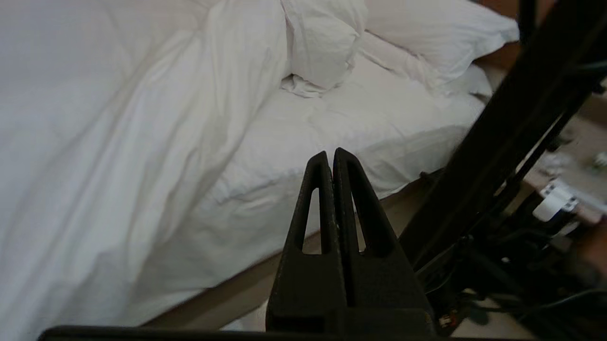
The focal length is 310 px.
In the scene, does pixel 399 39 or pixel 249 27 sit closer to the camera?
pixel 249 27

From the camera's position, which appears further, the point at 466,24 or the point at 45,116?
the point at 466,24

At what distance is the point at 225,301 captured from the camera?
2.862 feet

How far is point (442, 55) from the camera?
120.4 centimetres

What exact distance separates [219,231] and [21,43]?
59.1 centimetres

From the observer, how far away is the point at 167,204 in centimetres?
41.6

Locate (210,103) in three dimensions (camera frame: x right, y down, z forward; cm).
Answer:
(-15.5, -11.6, 50.3)

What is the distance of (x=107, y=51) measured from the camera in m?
0.738

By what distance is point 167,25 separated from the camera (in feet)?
3.161

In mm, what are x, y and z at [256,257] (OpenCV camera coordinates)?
(-116, 195, 727)

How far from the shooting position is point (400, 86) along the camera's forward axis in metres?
1.180

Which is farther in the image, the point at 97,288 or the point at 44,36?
the point at 44,36

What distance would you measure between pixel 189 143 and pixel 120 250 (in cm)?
17.7

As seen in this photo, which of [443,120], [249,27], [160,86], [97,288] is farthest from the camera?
[443,120]

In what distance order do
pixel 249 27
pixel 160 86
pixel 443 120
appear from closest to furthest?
pixel 160 86 → pixel 249 27 → pixel 443 120

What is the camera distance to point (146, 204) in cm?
38.7

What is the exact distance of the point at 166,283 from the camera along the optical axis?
0.596 metres

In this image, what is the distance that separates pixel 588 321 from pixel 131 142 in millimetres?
637

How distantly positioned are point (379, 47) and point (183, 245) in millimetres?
1148

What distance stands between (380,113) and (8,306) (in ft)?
2.881

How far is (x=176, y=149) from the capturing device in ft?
1.440

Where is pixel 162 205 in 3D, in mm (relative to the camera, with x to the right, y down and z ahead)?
(-188, 40, 405)

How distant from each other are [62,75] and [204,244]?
0.415m
